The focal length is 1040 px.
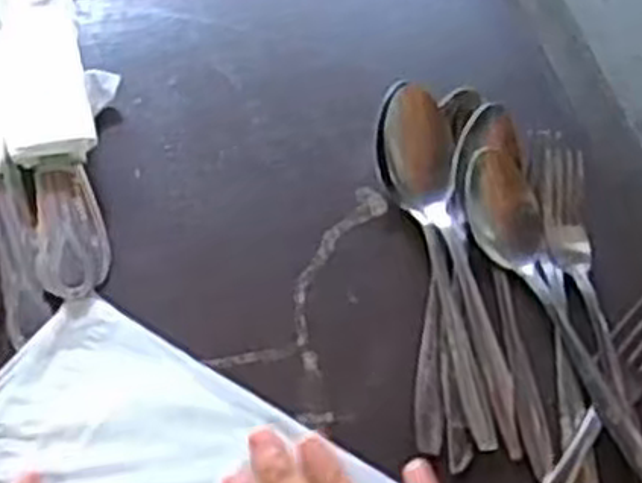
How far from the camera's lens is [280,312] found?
18.51 inches

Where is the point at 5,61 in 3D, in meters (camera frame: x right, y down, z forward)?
(-0.149, -0.084, 0.474)

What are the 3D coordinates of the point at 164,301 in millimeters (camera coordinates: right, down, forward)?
(-69, 27, 461)

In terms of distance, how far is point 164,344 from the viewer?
0.452m

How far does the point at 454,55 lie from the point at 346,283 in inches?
5.84

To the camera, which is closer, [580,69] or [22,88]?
[22,88]

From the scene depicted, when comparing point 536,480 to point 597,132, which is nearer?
point 536,480

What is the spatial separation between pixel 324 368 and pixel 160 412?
0.244 feet

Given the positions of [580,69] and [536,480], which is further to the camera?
[580,69]

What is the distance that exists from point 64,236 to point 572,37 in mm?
282

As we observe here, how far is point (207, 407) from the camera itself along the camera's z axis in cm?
44.3

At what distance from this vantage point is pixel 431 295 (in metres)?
0.482

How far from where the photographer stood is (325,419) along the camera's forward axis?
1.490ft

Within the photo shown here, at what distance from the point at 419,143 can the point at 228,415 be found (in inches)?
5.90

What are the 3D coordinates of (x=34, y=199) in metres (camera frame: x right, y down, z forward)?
(-0.132, -0.019, 0.469)

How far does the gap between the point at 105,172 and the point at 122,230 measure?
1.23 inches

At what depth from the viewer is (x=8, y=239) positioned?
1.491 feet

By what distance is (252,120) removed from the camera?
51.2 cm

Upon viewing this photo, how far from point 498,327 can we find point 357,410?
0.250 ft

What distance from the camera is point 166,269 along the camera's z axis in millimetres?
469

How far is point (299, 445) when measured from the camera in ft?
1.449
